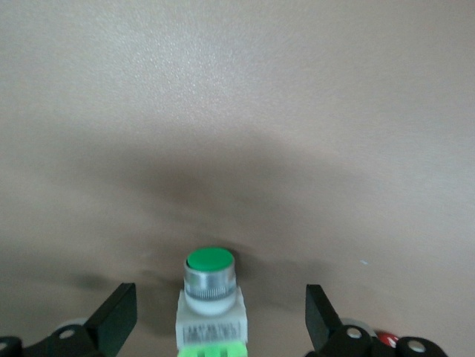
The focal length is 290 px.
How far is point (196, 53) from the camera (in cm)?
14.3
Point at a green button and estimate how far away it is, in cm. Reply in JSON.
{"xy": [206, 259], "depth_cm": 15.5}
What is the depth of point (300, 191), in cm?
16.7
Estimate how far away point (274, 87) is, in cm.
15.2
